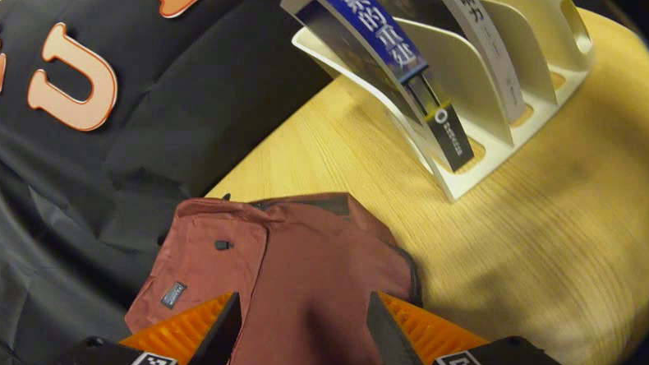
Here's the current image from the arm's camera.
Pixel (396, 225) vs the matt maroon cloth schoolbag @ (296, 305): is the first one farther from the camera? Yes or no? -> yes
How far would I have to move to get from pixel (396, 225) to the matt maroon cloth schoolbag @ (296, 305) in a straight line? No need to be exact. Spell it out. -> thirteen centimetres
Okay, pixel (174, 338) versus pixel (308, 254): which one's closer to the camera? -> pixel (174, 338)
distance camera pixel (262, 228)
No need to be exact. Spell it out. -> twenty-eight centimetres
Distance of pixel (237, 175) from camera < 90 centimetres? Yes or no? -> yes
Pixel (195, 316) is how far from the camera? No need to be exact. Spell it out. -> ten centimetres
